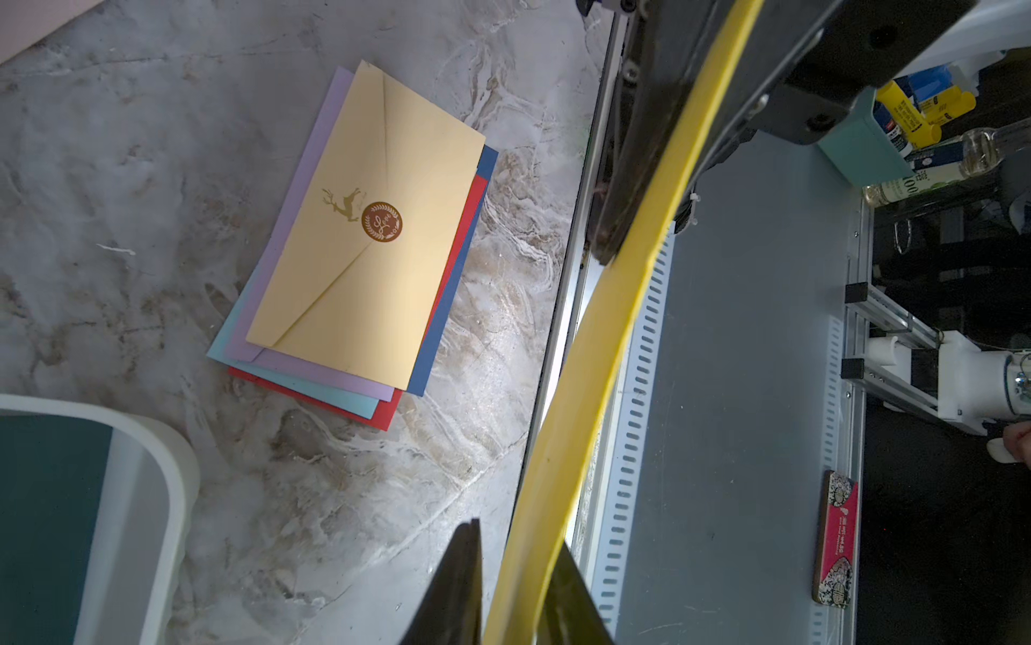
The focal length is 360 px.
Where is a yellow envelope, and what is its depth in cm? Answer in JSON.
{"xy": [345, 305], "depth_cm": 27.0}
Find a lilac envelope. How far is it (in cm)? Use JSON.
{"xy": [241, 350], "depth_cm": 24.1}
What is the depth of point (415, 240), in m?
0.299
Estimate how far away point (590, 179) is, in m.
0.382
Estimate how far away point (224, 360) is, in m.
0.238
